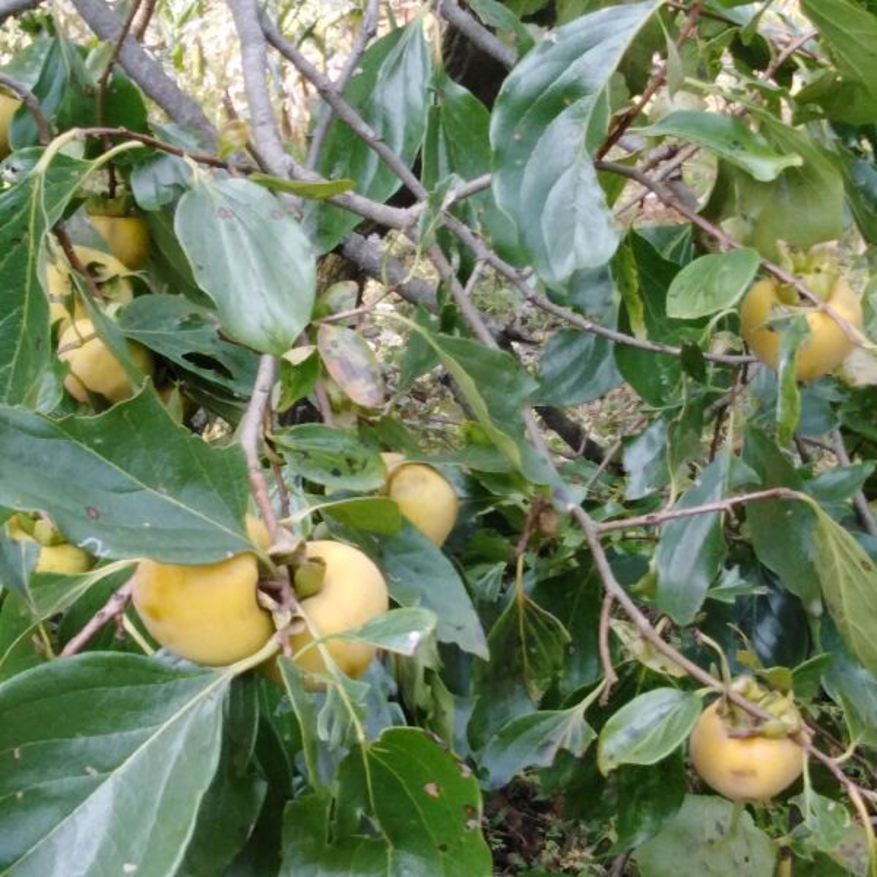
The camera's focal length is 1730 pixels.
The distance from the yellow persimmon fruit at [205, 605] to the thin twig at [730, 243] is 342 mm.
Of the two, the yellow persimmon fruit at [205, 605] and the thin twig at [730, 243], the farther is the thin twig.
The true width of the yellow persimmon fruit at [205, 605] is 59 mm.
